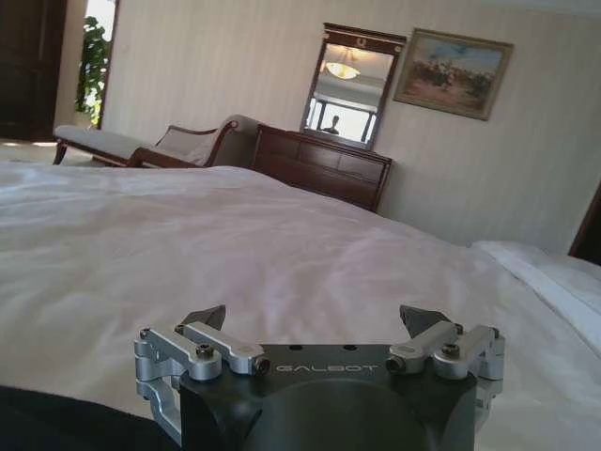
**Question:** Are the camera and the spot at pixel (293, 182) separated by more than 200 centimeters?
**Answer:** Yep.

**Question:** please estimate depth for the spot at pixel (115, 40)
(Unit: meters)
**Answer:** 3.978 meters.

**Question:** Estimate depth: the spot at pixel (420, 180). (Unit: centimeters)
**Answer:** 324.4 centimeters.

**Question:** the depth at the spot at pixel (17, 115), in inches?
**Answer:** 160.3 inches.

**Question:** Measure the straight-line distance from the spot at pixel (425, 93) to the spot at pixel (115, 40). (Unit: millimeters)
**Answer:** 3326 millimeters.

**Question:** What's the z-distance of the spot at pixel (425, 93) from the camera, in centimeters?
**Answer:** 312.7 centimeters.

